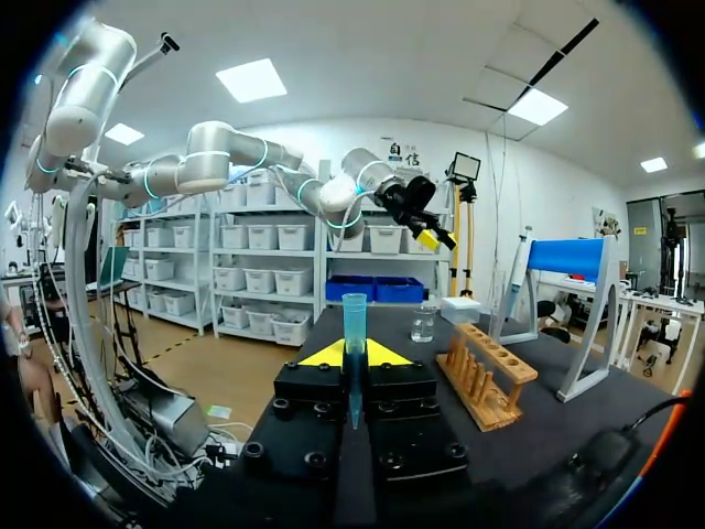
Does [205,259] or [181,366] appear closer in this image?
[181,366]

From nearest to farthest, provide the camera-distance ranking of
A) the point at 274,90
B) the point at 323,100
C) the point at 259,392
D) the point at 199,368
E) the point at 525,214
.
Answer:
the point at 259,392, the point at 199,368, the point at 274,90, the point at 323,100, the point at 525,214

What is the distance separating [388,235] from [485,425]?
5.791 ft

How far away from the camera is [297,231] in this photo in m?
2.06

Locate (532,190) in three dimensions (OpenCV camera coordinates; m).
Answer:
(2.445, -0.935, 2.458)

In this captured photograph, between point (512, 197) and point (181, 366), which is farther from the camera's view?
point (512, 197)

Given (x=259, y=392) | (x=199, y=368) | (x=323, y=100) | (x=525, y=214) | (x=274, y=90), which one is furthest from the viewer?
(x=525, y=214)

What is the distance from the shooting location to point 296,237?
2.07 m

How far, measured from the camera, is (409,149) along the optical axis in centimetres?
250.1

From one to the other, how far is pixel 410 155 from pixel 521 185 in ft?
5.31

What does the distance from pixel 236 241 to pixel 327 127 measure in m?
1.72

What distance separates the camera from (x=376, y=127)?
2506mm

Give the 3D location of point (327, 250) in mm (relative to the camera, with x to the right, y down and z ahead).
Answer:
(-261, -59, 2062)

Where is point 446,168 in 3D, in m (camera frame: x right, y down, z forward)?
(1.070, -1.066, 2.491)

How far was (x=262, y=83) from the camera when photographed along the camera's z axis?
1690 millimetres

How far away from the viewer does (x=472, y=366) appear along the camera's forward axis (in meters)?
0.31

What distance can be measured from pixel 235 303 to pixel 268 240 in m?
0.97

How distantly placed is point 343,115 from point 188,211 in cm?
214.1

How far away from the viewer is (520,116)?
1.84 m

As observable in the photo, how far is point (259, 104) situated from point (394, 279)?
2.55 m

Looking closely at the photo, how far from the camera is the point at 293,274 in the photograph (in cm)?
203.4

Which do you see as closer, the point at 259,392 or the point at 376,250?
the point at 259,392

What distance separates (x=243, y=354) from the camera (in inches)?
72.26
